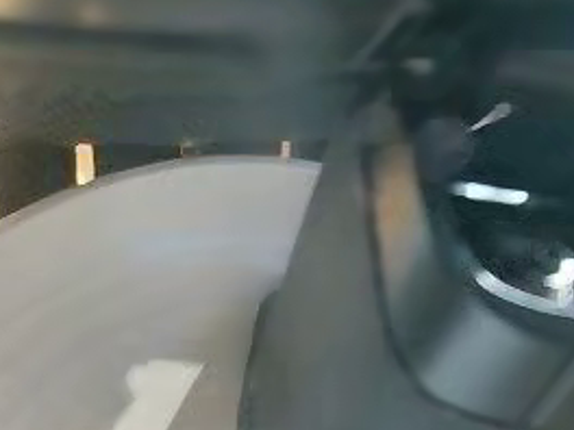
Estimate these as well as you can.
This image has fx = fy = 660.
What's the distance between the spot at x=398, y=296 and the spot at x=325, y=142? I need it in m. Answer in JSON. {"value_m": 0.034}
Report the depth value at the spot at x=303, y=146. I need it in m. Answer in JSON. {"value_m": 0.073}
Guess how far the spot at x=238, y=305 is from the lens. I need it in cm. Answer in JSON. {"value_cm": 7.9}
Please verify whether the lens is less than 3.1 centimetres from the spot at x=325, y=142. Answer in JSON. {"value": false}
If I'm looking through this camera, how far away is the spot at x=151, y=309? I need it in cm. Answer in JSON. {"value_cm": 7.9}
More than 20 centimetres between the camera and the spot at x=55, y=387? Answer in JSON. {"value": false}
